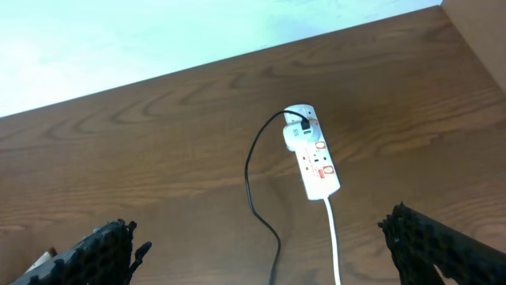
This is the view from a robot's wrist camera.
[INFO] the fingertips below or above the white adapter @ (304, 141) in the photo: below
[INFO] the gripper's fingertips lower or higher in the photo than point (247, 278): higher
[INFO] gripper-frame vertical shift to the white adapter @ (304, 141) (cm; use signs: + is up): -14
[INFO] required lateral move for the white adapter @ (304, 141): right
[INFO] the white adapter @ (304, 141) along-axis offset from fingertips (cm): 40
